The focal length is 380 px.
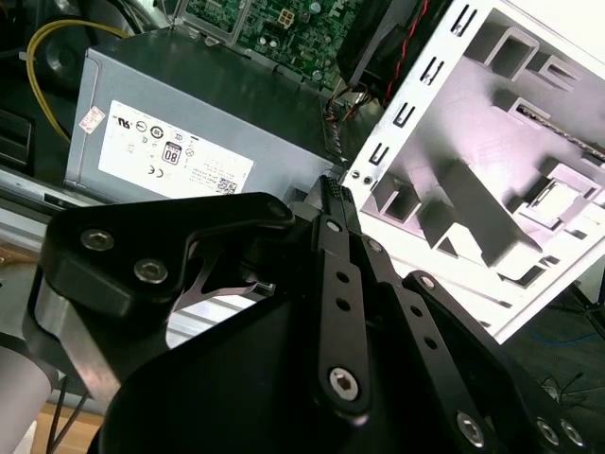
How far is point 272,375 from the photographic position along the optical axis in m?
0.068

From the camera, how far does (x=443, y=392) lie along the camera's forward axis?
0.070 m

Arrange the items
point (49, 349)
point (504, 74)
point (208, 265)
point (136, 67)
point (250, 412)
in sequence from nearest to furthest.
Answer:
point (250, 412) < point (49, 349) < point (208, 265) < point (136, 67) < point (504, 74)

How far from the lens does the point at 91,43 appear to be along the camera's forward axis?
311 millimetres

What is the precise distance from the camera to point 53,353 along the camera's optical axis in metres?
0.082

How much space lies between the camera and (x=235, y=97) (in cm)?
21.6

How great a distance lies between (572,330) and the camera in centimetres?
169.1

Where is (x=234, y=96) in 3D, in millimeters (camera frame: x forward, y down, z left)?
(216, -74, 39)

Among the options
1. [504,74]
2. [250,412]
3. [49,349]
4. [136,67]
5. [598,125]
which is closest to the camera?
[250,412]

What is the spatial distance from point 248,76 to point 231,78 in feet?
0.096

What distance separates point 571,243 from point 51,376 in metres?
0.595

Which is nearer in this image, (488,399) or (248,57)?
(488,399)

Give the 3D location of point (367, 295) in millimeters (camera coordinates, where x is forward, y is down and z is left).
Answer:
(108, 20, -19)

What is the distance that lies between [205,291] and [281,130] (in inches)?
4.93

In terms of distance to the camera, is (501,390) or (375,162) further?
(375,162)

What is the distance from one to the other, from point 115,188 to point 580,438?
224 mm

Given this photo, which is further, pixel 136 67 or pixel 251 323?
pixel 136 67

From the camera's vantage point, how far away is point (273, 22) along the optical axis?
291 millimetres

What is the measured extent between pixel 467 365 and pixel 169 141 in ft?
0.568

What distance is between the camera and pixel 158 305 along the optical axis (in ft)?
0.233

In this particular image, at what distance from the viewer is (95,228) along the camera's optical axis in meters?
0.078

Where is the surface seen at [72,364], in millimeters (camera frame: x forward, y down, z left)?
(81, 30, 50)

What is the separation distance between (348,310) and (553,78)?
32.1 cm
